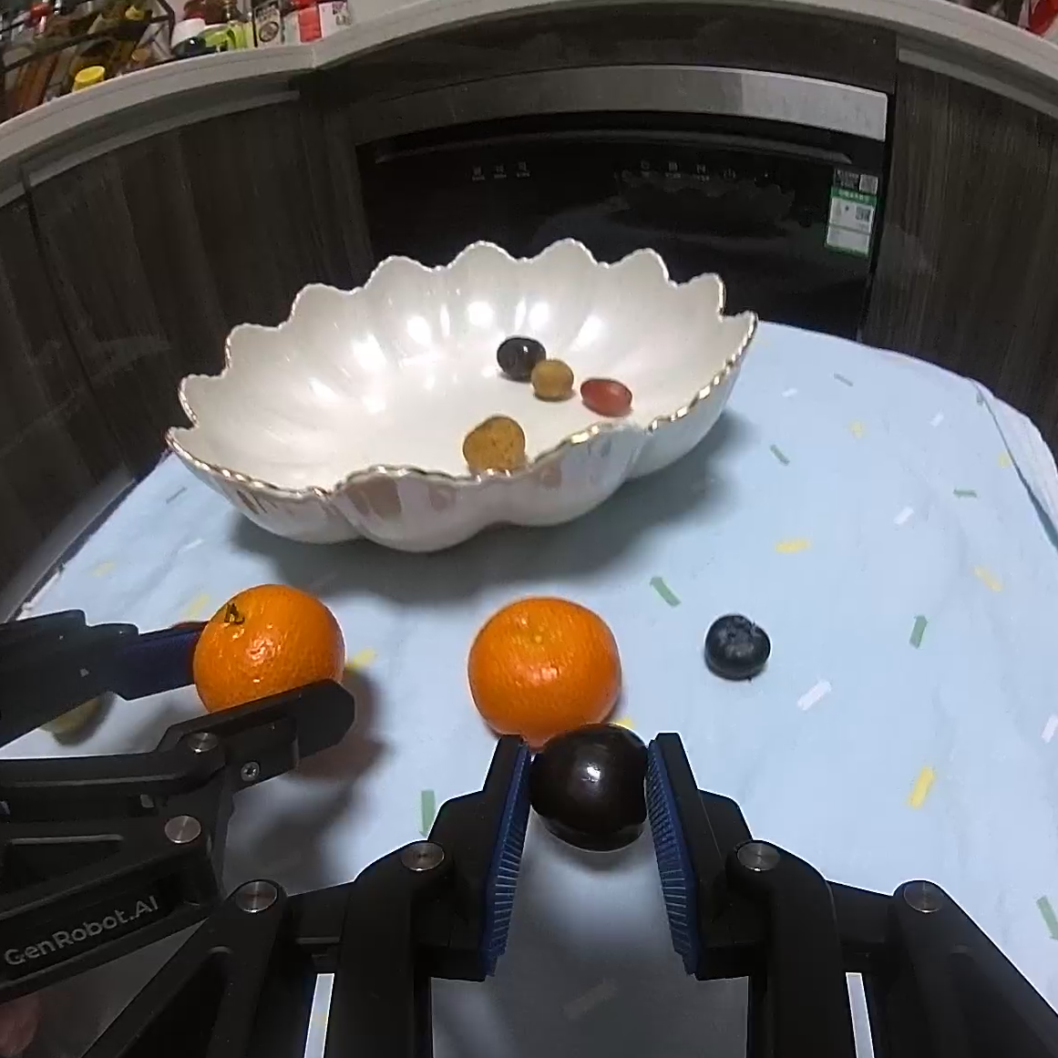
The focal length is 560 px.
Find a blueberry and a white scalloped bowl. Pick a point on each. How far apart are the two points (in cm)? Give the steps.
Blueberry: pixel (737, 645), depth ≈ 17.2 cm
White scalloped bowl: pixel (362, 381), depth ≈ 31.2 cm
Difference across the image ≈ 24.2 cm
Depth difference = 31.2 - 17.2 = 14.0 cm
Straight-line distance = sqrt(difference across the image^2 + depth difference^2) = sqrt(24.2^2 + 14.0^2) = 28.0 cm
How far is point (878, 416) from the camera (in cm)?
28.3
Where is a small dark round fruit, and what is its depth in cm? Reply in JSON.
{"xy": [591, 786], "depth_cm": 11.1}
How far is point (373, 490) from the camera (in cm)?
15.0
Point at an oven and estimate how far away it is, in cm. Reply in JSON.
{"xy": [626, 189], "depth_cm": 44.6}
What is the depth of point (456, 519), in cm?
17.3
